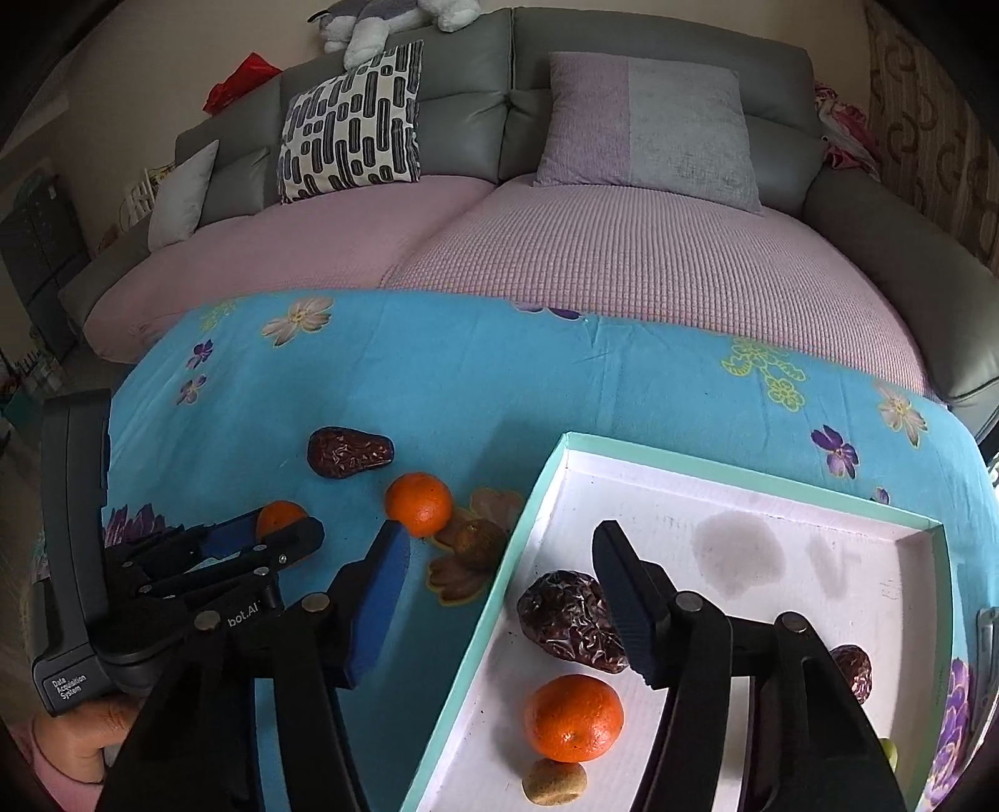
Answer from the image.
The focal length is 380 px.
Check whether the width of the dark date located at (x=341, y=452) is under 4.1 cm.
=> yes
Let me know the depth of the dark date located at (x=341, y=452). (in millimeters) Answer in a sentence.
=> The dark date located at (x=341, y=452) has a depth from the camera of 215 mm.
